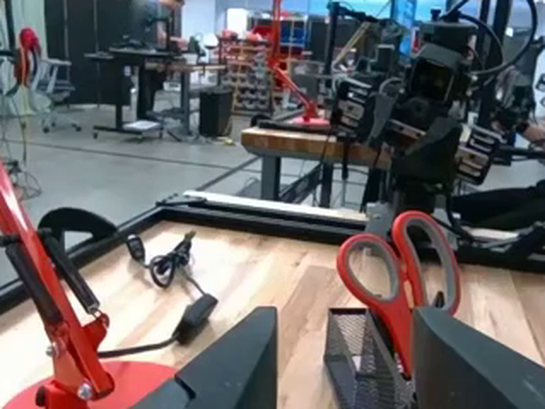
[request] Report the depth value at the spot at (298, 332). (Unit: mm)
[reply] ~534 millimetres
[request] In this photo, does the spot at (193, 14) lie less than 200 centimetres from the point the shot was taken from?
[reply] No
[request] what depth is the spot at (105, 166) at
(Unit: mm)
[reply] ~4267 millimetres
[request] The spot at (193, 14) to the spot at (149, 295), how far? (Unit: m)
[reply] ~4.973 metres
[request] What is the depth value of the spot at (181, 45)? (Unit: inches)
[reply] ~200.8 inches
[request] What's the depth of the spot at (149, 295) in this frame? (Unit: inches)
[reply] ~23.5 inches
